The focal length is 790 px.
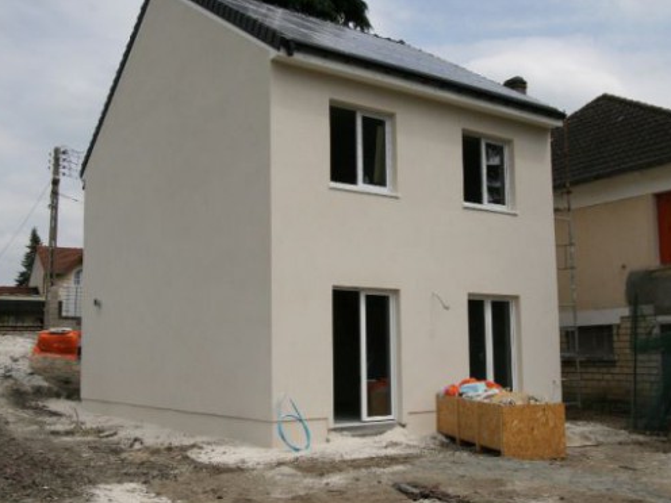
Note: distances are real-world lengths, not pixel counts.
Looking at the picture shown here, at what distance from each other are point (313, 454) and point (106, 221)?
864 centimetres

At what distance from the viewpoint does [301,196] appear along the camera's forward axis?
11828 millimetres

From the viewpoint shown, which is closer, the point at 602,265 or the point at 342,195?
the point at 342,195

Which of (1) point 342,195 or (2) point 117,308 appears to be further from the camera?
(2) point 117,308

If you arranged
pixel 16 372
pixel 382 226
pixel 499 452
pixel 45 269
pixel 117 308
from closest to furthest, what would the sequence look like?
pixel 499 452, pixel 382 226, pixel 117 308, pixel 16 372, pixel 45 269

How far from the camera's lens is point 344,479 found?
883 cm

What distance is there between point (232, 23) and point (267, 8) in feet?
13.0

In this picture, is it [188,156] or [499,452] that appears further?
[188,156]

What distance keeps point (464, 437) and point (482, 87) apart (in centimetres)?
644

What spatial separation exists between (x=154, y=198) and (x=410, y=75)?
17.5ft

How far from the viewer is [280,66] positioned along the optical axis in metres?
11.9

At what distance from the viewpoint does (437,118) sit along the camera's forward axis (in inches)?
539

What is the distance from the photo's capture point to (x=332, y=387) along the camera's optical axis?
11726mm

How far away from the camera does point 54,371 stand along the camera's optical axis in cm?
2123

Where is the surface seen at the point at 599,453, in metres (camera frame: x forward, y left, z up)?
(11.41, -3.82, -2.92)

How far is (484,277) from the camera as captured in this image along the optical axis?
550 inches

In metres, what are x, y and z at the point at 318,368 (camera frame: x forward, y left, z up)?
(11.63, 0.25, -1.72)

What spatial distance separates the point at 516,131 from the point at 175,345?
24.3ft

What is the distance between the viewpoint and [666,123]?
17.5m

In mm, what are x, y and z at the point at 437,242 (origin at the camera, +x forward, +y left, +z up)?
(13365, -1719, 147)

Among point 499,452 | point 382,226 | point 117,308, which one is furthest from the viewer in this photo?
point 117,308

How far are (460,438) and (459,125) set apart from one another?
5.49 metres

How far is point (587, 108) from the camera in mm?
21098
